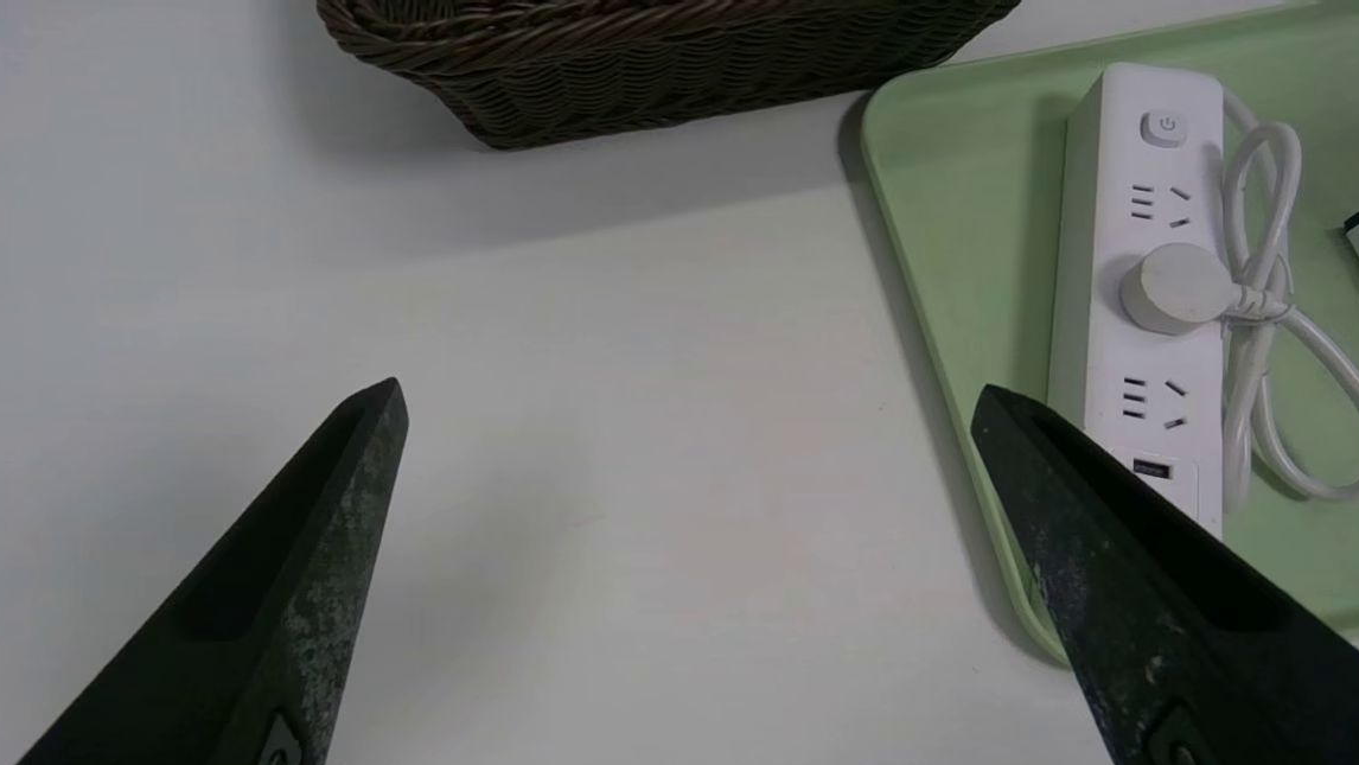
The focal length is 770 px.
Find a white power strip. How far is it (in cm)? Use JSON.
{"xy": [1159, 295], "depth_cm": 26.8}
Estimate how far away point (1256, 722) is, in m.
0.067
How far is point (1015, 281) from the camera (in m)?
0.323
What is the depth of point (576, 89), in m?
0.304
